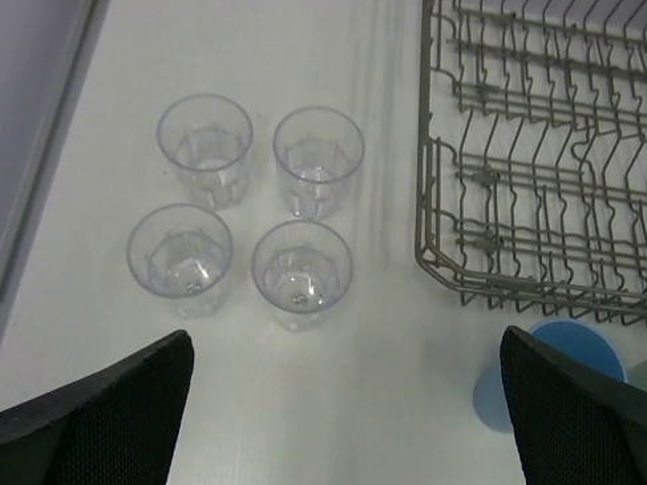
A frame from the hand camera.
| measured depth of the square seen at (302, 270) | 51.6 cm |
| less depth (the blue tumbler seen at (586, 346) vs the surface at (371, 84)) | the blue tumbler seen at (586, 346) |
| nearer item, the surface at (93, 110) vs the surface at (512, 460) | the surface at (512, 460) |
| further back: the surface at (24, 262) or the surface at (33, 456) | the surface at (24, 262) |
